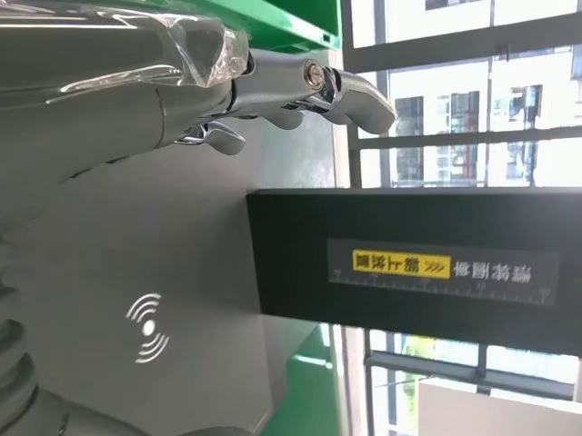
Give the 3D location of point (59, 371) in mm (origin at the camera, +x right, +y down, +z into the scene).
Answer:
(-144, 96, 241)

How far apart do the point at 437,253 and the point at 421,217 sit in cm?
3.5

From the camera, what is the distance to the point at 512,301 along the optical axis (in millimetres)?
327

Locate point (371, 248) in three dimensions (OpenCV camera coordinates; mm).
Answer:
(77, 29, 373)

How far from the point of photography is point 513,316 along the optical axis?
0.33m

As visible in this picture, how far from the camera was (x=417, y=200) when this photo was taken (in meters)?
0.34

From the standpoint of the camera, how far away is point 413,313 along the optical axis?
368 millimetres

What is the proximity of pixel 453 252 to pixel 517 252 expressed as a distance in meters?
0.05

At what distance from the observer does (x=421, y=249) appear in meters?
0.35

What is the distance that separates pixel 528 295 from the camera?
32.0 cm

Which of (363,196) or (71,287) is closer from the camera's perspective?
(71,287)

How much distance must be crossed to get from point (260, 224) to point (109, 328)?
0.19 metres

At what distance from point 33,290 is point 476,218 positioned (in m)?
0.32

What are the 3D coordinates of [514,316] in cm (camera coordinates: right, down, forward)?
(18.9, 8.4, 32.8)

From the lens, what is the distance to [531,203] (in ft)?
1.00

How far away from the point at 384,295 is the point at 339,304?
0.158 feet

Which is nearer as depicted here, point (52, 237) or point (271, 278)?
point (52, 237)

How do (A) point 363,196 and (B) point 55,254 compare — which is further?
(A) point 363,196

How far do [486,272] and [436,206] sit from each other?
0.07m

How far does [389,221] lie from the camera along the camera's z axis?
0.36 meters

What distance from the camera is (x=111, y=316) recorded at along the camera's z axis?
277 millimetres
